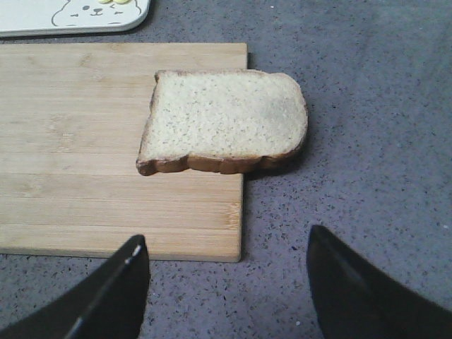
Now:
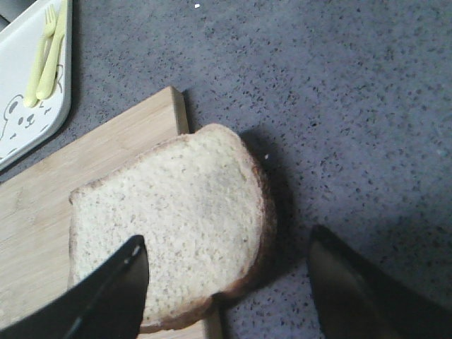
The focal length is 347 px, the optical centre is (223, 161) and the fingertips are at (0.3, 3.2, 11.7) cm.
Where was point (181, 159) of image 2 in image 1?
[256, 84]
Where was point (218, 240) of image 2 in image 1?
[272, 132]
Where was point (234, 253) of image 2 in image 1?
[281, 141]
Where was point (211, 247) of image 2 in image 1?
[267, 134]
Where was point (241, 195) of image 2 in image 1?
[293, 116]
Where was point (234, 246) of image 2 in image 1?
[282, 138]
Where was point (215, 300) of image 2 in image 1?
[260, 161]
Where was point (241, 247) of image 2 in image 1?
[287, 140]
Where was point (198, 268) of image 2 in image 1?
[256, 141]
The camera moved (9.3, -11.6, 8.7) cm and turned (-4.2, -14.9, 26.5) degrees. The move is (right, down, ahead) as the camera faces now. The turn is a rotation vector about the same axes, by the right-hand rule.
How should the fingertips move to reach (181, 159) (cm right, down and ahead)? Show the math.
In image 1: (256, 84)
Lens distortion: small
With the camera's turn undone = (256, 84) rotated by (4.2, 14.9, -26.5) degrees = (302, 25)
Shift in y = 25 − 159 = -134 px
Pixels from centre = 25 − 161 = -136 px
Depth = (focal length × move down − pixels from centre × move ahead) / shift = (347 × (-11.6) − (-136) × 8.7) / (-134) = (-4025.2 − (-1183.2)) / (-134) = -2842 / (-134) = 21.2 cm
Right of the camera = (x − centre x) × depth / focal length = (181 − 223) × 21.2 / 347 = -2.6 cm
Down from the camera = (y − centre y) × depth / focal length = (159 − 161) × 21.2 / 347 = -0.1 cm
From the fingertips = (right, down, depth) − fingertips = (-2.6, -0.1, 21.2) − (0.3, 3.2, 11.7) = (-2.9, -3.3, 9.5) cm
Between the fingers? no
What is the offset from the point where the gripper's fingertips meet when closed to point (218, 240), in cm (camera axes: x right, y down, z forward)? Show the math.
In image 1: (272, 132)
Lens distortion: small
With the camera's turn undone = (272, 132) rotated by (4.2, 14.9, -26.5) degrees = (341, 62)
Shift in y = 62 − 240 = -178 px
Pixels from centre = 62 − 161 = -99 px
Depth = (focal length × move down − pixels from centre × move ahead) / shift = (347 × (-11.6) − (-99) × 8.7) / (-178) = (-4025.2 − (-861.3)) / (-178) = -3163.9 / (-178) = 17.8 cm
Right of the camera = (x − centre x) × depth / focal length = (218 − 223) × 17.8 / 347 = -0.3 cm
Down from the camera = (y − centre y) × depth / focal length = (240 − 161) × 17.8 / 347 = 4.1 cm
From the fingertips = (right, down, depth) − fingertips = (-0.3, 4.1, 17.8) − (0.3, 3.2, 11.7) = (-0.6, 0.9, 6.1) cm
Between the fingers? no
